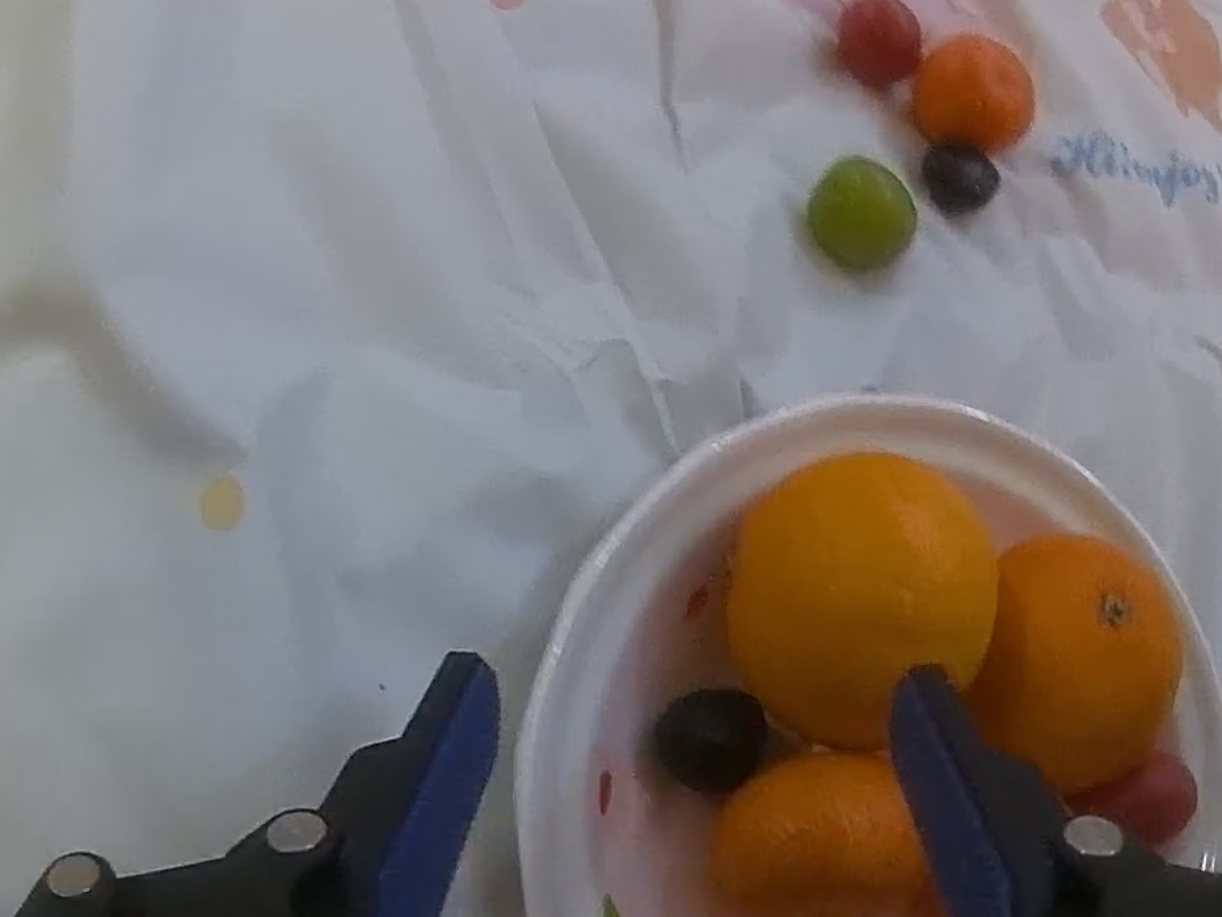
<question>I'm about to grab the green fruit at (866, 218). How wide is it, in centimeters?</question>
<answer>About 3.1 cm</answer>
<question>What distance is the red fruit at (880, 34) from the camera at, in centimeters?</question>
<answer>About 23.9 cm</answer>
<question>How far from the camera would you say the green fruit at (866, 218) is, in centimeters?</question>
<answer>About 21.2 cm</answer>
